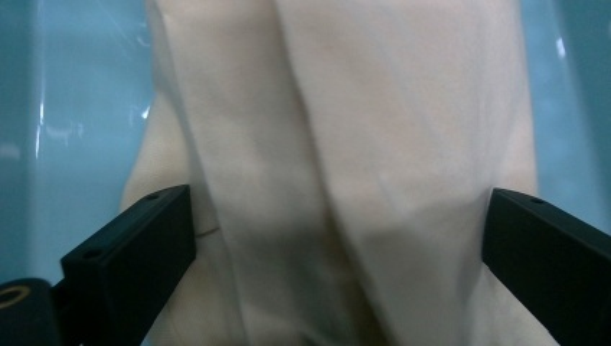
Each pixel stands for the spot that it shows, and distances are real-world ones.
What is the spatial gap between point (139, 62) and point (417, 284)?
0.114 meters

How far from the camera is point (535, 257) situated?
72 mm

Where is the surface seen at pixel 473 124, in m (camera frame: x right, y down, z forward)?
(0.048, -0.014, 0.090)

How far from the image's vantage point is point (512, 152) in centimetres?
9.5

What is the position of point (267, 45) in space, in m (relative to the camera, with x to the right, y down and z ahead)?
(-0.011, -0.036, 0.088)

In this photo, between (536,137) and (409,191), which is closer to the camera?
(409,191)

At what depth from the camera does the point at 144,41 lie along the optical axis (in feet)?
0.359

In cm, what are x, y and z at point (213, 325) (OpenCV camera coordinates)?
(-2.5, 4.2, 8.6)

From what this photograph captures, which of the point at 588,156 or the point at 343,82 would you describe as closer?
the point at 343,82

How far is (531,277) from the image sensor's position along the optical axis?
7.4 centimetres

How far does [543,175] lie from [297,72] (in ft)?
0.317

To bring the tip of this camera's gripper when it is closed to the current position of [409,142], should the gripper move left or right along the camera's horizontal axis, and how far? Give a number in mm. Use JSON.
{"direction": "right", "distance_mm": 19}

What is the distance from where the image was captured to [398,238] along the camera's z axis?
8.2 centimetres

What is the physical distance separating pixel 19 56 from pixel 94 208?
0.054 meters

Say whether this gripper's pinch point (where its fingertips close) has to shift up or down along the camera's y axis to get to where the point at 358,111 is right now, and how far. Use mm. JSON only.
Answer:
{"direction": "up", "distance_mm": 24}

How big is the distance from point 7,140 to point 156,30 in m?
0.055

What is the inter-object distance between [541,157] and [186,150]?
0.404 ft

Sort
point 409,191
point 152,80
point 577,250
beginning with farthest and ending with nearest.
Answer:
point 152,80, point 409,191, point 577,250

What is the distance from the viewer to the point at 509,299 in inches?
3.63

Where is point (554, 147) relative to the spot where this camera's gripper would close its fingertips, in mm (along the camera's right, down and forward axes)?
(83, -17, 2)

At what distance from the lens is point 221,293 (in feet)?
0.287

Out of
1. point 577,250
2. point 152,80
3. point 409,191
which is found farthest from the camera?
point 152,80

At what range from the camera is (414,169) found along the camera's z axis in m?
0.084

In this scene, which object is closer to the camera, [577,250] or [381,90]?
[577,250]

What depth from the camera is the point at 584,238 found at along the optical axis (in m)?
0.063

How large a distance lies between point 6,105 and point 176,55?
0.182 feet

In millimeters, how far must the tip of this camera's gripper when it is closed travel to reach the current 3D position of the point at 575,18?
111
